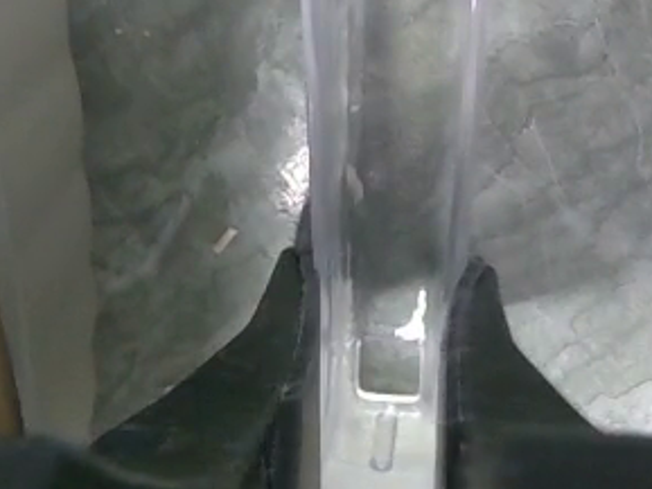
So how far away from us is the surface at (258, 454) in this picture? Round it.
~0.09 m
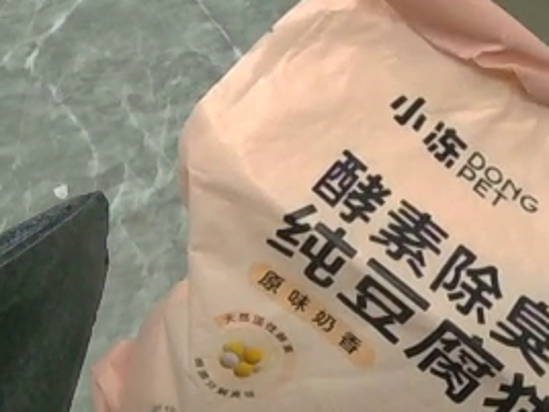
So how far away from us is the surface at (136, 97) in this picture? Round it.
~0.55 m
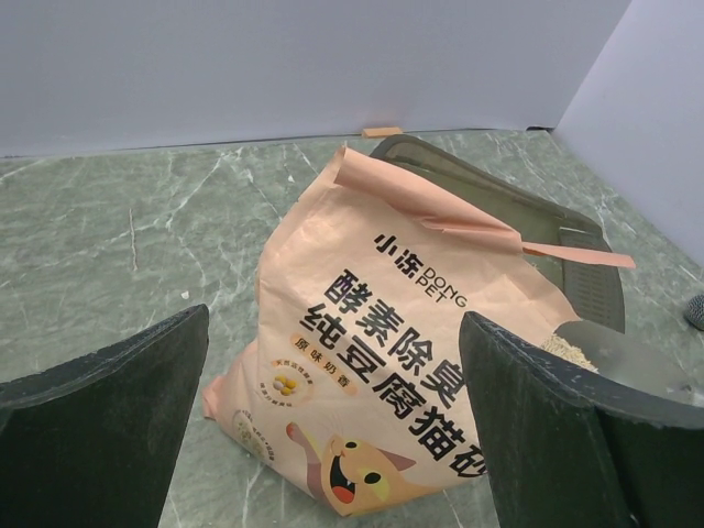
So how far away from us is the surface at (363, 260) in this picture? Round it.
~0.27 m
